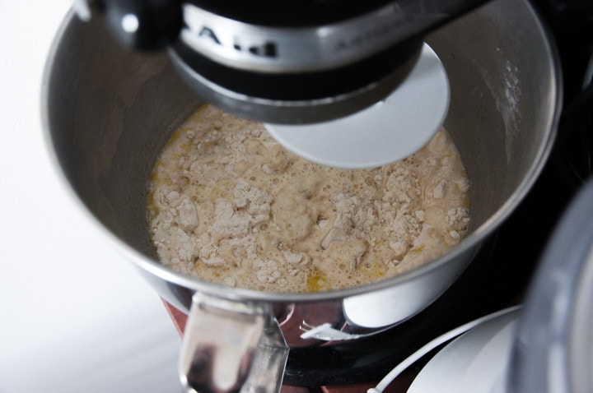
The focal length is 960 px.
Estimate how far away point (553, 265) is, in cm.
27.1
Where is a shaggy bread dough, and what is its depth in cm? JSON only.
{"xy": [296, 209], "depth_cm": 51.3}
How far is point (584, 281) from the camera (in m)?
0.269
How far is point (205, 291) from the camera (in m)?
0.363
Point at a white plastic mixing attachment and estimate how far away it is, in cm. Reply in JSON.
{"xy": [377, 122], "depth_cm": 40.3}
